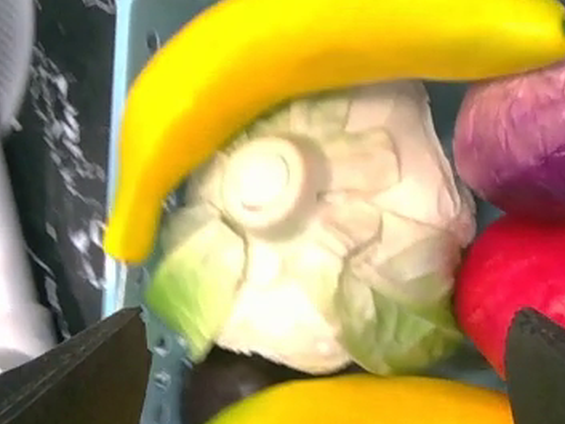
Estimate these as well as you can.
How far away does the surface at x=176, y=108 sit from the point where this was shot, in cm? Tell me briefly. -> 23.2 centimetres, roughly.
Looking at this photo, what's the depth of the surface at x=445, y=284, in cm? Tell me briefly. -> 23.0 centimetres, roughly.
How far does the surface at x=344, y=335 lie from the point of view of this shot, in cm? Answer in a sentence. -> It's about 23.1 centimetres away.
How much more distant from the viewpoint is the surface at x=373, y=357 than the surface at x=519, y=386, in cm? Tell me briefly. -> by 10.1 centimetres
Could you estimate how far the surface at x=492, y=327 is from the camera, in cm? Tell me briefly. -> Depth: 21.7 centimetres.
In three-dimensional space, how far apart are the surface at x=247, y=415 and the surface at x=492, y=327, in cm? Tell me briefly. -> Estimated: 8.8 centimetres.
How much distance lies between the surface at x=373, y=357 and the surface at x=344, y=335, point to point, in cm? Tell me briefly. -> Straight line: 1.4 centimetres.
